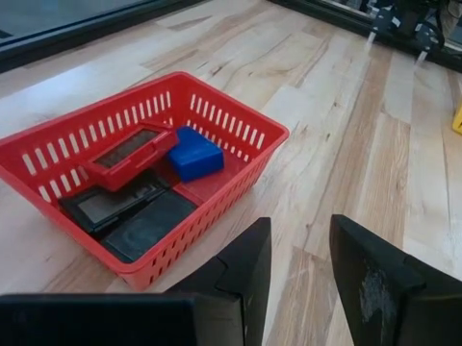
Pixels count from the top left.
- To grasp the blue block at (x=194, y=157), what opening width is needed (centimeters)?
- Close to 3.5 cm.
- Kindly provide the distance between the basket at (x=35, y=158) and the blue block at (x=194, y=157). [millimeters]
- Roughly 95 mm.
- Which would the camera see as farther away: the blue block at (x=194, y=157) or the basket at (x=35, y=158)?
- The more distant is the blue block.
